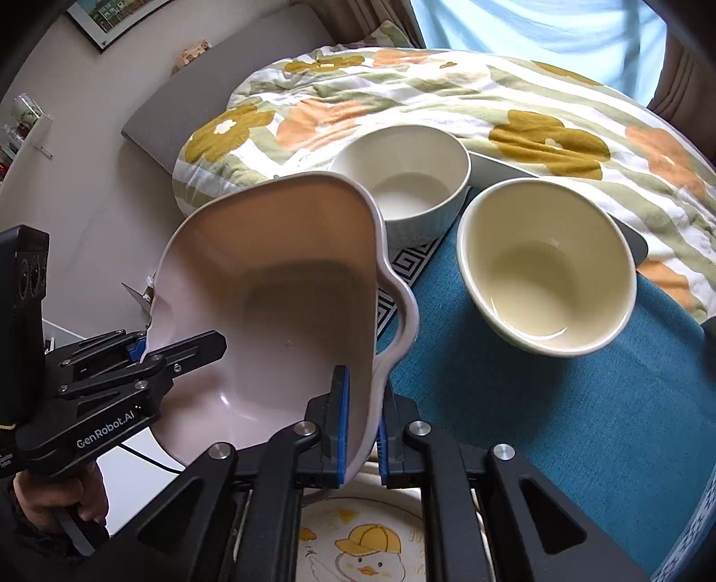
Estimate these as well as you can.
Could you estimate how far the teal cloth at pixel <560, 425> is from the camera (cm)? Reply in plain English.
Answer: It's about 12.9 cm away.
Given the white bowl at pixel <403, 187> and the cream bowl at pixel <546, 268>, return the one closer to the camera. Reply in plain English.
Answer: Looks like the cream bowl.
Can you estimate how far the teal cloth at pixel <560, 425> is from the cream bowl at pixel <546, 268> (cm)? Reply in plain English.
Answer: ~10.7 cm
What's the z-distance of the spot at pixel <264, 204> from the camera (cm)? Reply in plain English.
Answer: Depth: 13.6 cm.
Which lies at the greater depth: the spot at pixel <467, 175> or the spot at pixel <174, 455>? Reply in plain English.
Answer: The spot at pixel <467, 175> is more distant.
